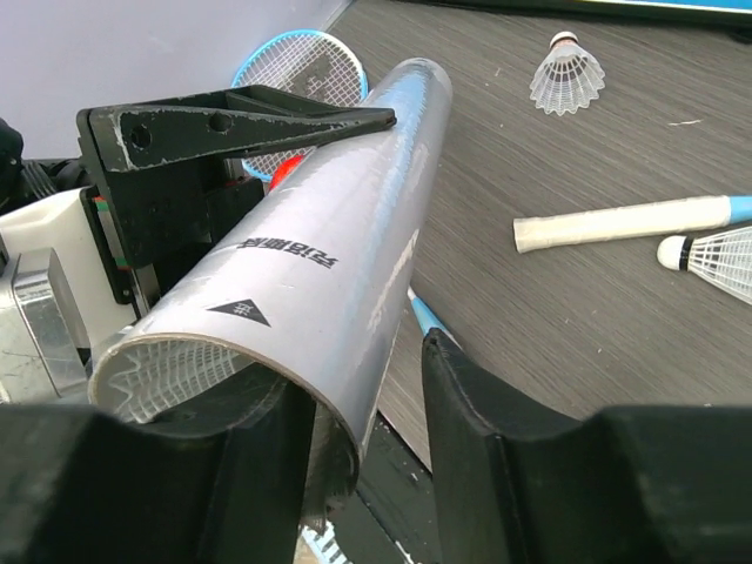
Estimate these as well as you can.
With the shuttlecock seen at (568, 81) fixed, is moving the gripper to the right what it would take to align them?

yep

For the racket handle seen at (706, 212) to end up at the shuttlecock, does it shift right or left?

left

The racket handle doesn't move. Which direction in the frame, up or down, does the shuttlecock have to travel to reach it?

down

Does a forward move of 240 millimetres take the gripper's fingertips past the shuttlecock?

nope

